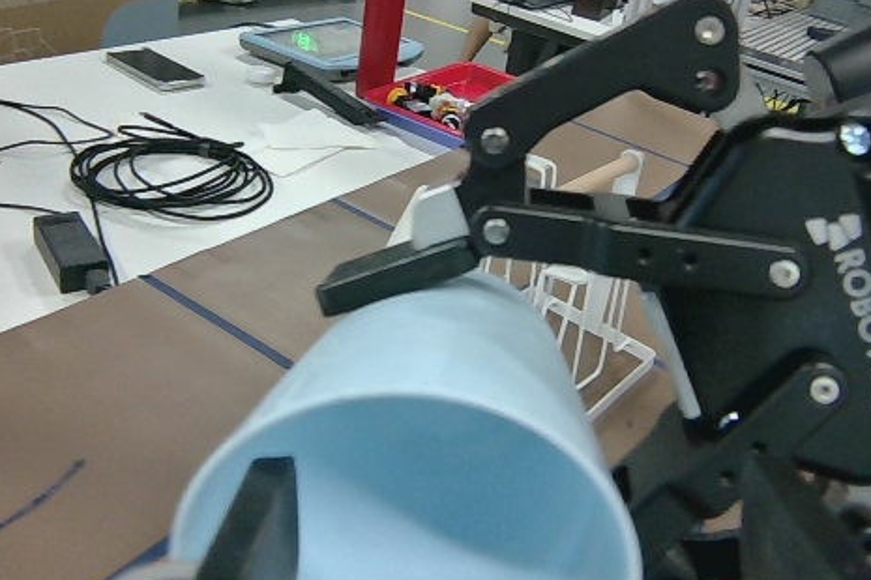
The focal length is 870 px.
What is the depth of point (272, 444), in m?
0.165
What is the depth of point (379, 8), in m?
1.364
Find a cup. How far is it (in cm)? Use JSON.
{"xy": [456, 496], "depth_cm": 18.1}
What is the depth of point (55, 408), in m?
0.585
